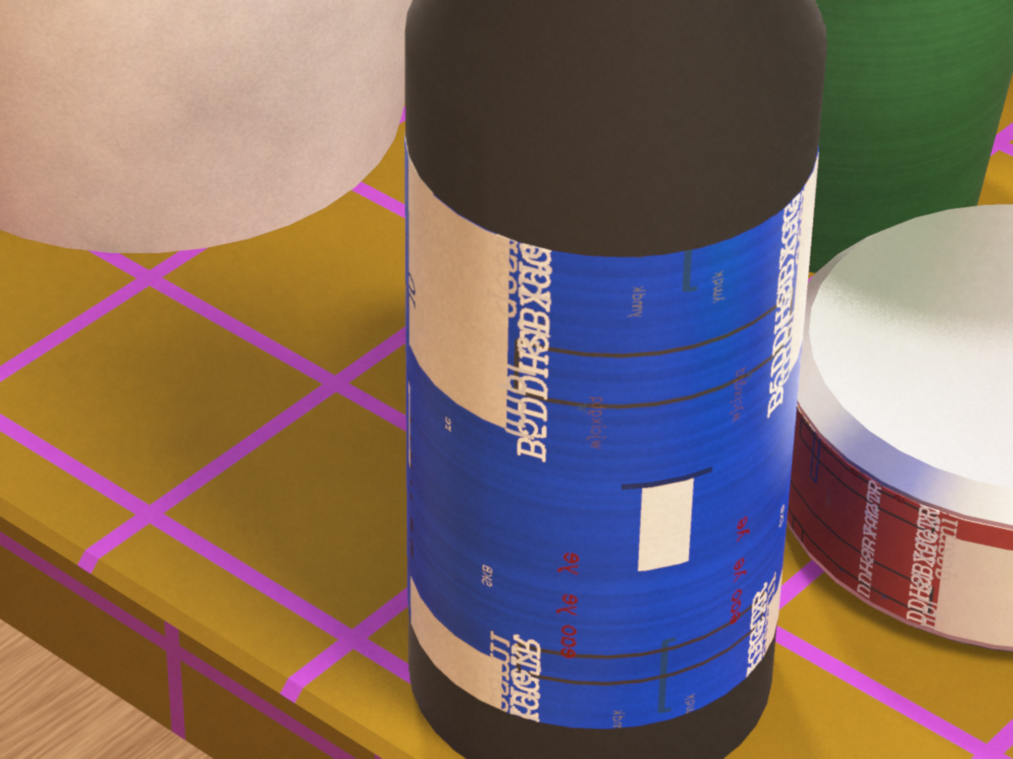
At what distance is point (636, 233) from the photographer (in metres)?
0.470

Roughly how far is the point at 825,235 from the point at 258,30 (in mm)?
112

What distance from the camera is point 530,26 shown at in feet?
1.510

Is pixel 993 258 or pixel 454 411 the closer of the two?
pixel 454 411

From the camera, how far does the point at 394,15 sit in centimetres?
64.0

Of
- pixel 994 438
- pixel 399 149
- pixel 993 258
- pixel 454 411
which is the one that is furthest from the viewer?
pixel 399 149

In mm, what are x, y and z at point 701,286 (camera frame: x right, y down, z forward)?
(27, -13, 478)

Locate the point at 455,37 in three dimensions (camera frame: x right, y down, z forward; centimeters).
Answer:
(-0.7, -4.7, 46.9)

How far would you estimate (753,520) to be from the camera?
1.695 ft

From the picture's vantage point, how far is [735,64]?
46.3 cm

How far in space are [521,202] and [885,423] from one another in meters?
0.109

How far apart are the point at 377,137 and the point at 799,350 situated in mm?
170

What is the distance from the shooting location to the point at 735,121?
0.464 metres

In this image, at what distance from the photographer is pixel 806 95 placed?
18.65 inches

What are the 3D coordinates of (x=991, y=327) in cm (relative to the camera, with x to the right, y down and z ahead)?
(8.1, -0.9, 57.6)

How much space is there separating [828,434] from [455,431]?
0.265 ft

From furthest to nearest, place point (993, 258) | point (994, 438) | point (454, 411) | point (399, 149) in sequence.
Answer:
1. point (399, 149)
2. point (993, 258)
3. point (994, 438)
4. point (454, 411)

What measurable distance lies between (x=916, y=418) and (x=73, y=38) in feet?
0.539

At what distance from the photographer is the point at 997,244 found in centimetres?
59.4

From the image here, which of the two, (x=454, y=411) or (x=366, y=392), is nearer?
(x=454, y=411)

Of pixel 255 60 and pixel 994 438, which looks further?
pixel 255 60

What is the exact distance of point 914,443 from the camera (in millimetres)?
552
